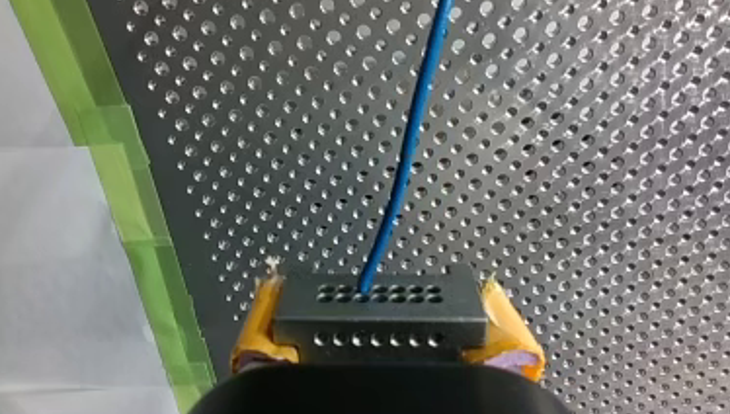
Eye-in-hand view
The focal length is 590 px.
The green tape located at x=121, y=163 or point x=729, y=393, farther from camera? point x=729, y=393
Does point x=567, y=389 lie beyond 80 cm of the camera? No.
Point x=82, y=104 — depth (cm)? A rough figure will do. Number only. 42
How far does the camera sit from point x=237, y=198 (cm)? A rough figure will do. Number only. 45
